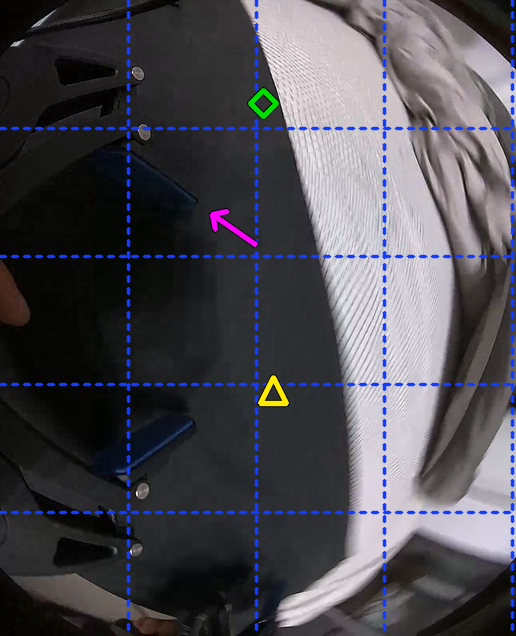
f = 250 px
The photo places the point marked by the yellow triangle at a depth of 175 millimeters.
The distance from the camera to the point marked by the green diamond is 163 millimeters.
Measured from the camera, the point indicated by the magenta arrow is 146 millimeters away.
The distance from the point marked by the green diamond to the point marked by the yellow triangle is 249 millimeters.
